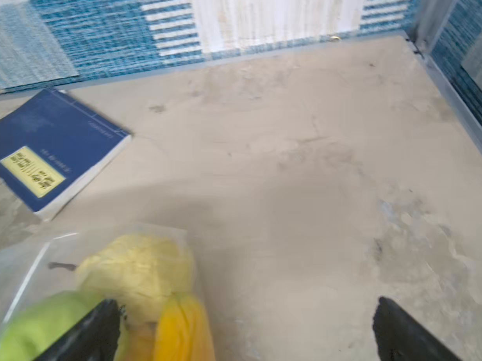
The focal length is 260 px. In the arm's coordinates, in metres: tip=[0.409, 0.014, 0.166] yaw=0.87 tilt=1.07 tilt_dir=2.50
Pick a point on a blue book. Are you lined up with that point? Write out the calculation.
Blue book: pixel (51, 145)
Going straight down, the gripper lands at: (265, 342)
Offset right in the image ~ -0.262 m
Offset up in the image ~ 0.203 m
Image right, in the arm's axes = (cos(yaw), sin(yaw)) = (cos(0.87), sin(0.87)) = (0.645, 0.764)
Image up, in the arm's axes = (-sin(yaw), cos(yaw)) = (-0.764, 0.645)
Move = offset right * image right + offset up * image up = -0.262 * (0.645, 0.764) + 0.203 * (-0.764, 0.645) = (-0.324, -0.069) m
Goal = tip + move = (0.409, 0.014) + (-0.324, -0.069) = (0.085, -0.055) m
Distance to move = sqrt((-0.324)**2 + (-0.069)**2) = 0.331 m
Lined up (within 0.02 m)? 0.331 >= 0.02, so no
